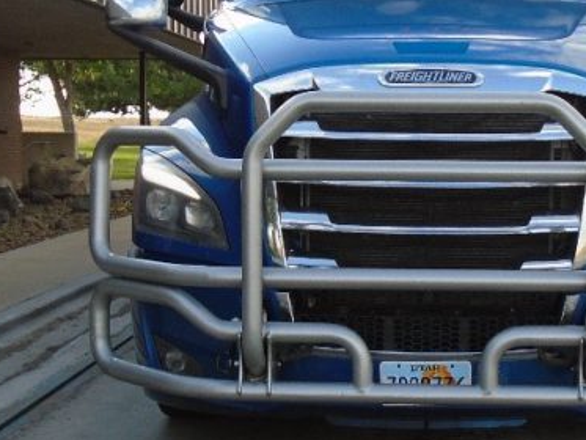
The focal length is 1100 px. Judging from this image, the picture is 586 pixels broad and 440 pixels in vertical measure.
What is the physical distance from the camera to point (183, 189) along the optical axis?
3.87 m

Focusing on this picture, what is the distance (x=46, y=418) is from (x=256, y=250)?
2.59 metres

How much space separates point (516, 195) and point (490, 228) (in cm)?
15

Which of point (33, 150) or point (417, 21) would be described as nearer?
point (417, 21)

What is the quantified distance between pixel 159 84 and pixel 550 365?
3293 cm

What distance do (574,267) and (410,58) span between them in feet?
3.17

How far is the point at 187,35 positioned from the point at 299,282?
1711 centimetres

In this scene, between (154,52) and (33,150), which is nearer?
(154,52)

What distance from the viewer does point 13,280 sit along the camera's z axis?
9639 millimetres

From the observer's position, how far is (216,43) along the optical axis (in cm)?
453

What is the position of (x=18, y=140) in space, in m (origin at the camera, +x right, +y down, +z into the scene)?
(-5.25, -1.53, 21.83)

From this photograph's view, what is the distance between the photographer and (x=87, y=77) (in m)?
41.2

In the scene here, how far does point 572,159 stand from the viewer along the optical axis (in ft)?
12.2

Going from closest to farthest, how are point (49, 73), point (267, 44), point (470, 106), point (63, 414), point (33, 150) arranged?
point (470, 106) < point (267, 44) < point (63, 414) < point (33, 150) < point (49, 73)

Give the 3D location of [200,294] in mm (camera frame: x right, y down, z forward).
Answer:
(-314, 255, 3823)

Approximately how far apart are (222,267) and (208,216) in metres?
0.24

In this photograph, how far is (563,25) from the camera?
170 inches

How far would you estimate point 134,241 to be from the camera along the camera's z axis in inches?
159

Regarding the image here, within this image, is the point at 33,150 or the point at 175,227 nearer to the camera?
the point at 175,227

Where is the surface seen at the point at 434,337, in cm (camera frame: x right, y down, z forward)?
(48, 40, 370)

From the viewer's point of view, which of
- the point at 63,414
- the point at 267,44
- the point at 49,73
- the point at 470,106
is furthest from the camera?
the point at 49,73

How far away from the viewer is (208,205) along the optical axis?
3.82 meters

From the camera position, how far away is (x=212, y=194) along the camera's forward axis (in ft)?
12.5
